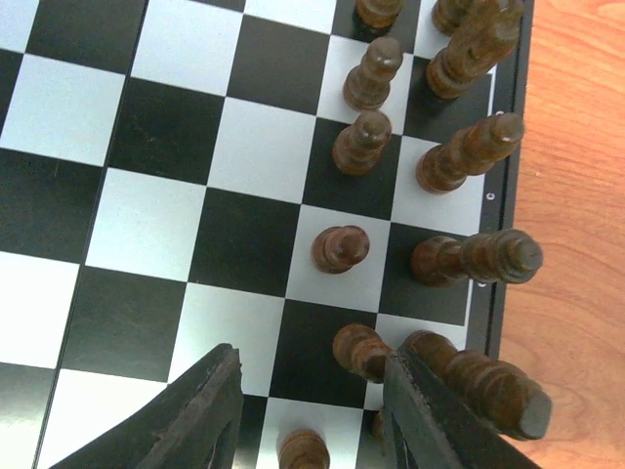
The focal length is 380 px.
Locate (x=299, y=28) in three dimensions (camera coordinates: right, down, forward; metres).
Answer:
(-0.005, -0.073, 0.136)

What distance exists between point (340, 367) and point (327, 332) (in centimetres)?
1.2

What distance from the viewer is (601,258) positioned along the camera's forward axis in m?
0.162

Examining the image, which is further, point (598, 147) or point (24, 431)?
point (598, 147)

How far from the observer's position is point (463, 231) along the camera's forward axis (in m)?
0.137

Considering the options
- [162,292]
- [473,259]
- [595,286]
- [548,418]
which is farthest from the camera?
[595,286]

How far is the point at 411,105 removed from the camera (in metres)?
0.139

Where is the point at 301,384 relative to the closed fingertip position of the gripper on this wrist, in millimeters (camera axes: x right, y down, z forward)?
(-5, 15, 28)

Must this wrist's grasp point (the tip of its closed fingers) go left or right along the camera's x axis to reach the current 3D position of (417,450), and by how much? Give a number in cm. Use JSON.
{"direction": "right", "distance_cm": 1.8}

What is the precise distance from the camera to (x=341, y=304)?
0.420 ft

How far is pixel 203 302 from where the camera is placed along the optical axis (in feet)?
0.400

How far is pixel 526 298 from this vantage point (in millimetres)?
156

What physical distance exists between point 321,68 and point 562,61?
115 mm

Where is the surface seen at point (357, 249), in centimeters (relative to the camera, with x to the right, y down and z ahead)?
(1.2, 0.4, 10.4)

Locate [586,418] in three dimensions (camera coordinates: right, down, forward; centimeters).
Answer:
(11.1, 7.5, 15.4)

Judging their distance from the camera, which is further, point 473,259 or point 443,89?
point 443,89

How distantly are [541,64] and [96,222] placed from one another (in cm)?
19.0

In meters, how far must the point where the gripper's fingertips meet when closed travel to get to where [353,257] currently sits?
0.030

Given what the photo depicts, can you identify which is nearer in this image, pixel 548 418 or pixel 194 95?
pixel 548 418

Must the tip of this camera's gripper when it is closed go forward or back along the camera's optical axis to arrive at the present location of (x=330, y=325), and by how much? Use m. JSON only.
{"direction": "forward", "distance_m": 0.032}

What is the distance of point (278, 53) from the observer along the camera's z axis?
0.134 m

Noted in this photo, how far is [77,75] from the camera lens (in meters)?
0.124

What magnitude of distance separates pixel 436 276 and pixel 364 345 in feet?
0.114

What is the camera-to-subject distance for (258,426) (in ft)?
0.396

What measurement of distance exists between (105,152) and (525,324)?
0.555 ft

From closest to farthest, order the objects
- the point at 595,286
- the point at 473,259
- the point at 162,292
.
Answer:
the point at 473,259 < the point at 162,292 < the point at 595,286

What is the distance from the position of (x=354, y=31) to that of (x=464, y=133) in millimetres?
60
